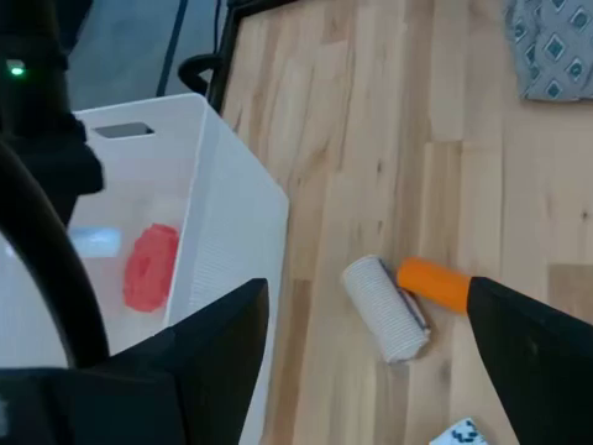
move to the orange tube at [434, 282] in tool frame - 9.0 centimetres to the right, then 13.8 centimetres down, then 26.9 centimetres forward
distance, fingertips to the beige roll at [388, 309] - 31.5 centimetres
